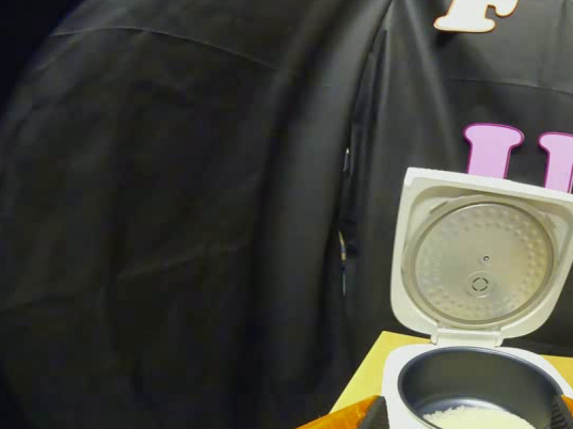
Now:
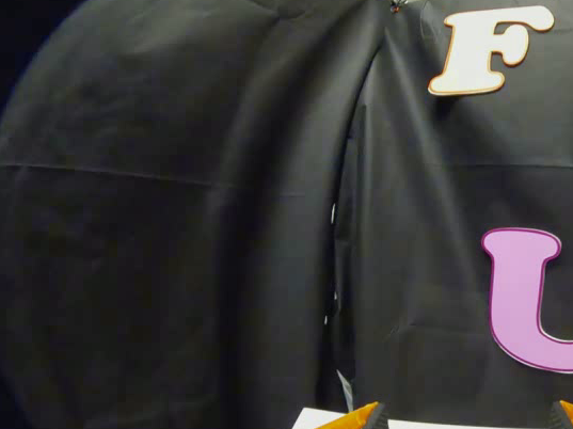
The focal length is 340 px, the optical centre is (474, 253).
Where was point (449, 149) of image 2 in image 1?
[445, 68]
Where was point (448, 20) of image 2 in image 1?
out of view
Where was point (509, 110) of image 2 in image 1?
[495, 45]
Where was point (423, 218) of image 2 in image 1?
[422, 114]
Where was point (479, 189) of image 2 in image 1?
[467, 96]
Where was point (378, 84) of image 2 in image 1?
[395, 16]
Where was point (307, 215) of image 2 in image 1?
[337, 102]
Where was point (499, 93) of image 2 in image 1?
[490, 33]
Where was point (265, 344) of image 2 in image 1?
[295, 197]
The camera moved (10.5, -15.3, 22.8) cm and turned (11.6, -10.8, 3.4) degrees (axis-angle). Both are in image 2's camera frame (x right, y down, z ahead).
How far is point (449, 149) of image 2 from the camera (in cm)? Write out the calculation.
Match in image 1: (445, 68)
Lens distortion: too large to triangulate
Estimated depth ≈ 66.5 cm
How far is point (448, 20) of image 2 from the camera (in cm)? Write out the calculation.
Match in image 1: out of view, so can't triangulate
Estimated depth ≈ 68.6 cm
